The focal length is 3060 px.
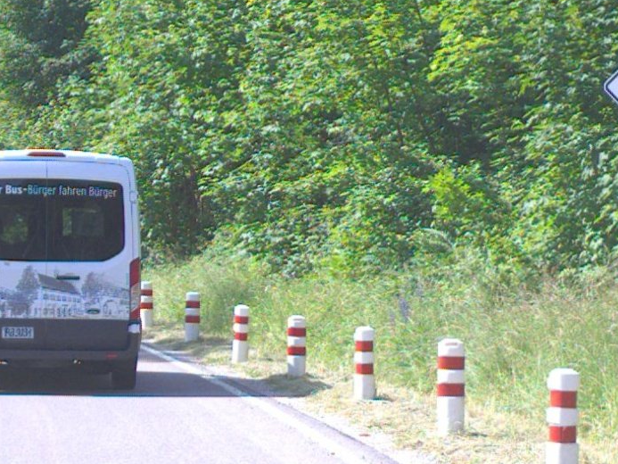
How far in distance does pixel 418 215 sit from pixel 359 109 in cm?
674

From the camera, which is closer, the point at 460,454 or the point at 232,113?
the point at 460,454

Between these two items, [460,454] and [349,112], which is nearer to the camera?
[460,454]

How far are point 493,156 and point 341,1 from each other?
5237 millimetres

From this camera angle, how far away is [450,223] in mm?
41528

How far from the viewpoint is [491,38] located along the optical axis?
3823cm

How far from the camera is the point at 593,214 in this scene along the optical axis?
35.3 meters

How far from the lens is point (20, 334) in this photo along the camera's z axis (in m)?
30.0

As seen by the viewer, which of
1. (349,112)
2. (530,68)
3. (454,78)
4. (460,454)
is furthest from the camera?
(349,112)

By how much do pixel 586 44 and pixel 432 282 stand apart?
6942mm

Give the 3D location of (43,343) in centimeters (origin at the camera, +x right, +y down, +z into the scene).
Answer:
(-262, 110, 3014)

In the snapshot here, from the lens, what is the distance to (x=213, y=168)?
6215cm

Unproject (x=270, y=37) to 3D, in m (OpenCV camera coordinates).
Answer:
(-0.72, -3.61, 56.99)

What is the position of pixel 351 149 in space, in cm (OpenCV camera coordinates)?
(61, -117, 4360)

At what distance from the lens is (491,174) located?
3878 centimetres

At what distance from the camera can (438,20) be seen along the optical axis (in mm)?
43512

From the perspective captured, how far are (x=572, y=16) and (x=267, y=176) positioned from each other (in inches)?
636

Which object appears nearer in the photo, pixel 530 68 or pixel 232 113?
pixel 530 68

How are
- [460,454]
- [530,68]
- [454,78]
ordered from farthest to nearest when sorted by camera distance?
[454,78] > [530,68] > [460,454]

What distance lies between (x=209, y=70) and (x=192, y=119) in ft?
3.42

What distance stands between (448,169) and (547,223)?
572 centimetres

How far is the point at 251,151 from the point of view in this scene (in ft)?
170

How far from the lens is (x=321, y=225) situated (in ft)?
168
